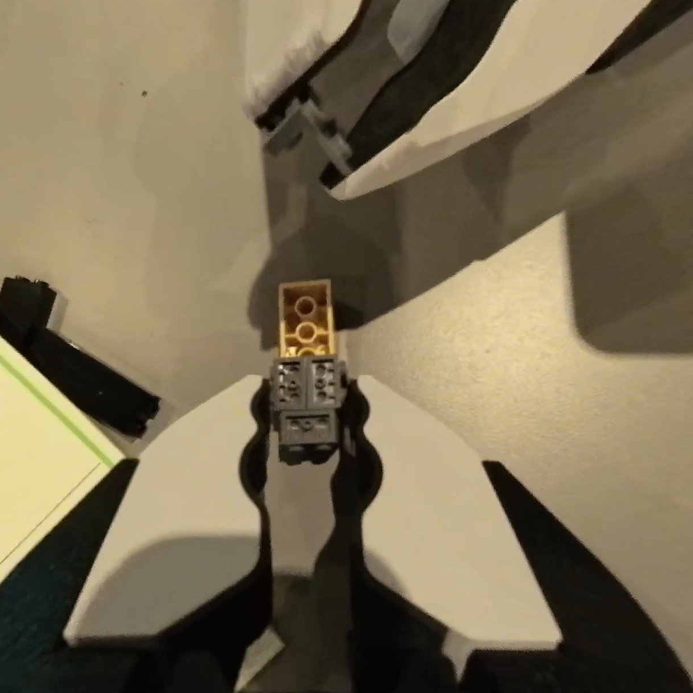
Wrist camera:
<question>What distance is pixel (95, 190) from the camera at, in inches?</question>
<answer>Approximately 6.9 in.</answer>
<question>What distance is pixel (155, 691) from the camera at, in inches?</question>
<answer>Approximately 2.2 in.</answer>
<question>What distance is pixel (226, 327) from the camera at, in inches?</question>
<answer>Approximately 6.2 in.</answer>
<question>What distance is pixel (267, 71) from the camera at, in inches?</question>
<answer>Approximately 3.5 in.</answer>
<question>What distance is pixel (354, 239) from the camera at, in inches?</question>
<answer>Approximately 6.4 in.</answer>
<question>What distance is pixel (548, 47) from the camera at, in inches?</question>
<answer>Approximately 3.9 in.</answer>
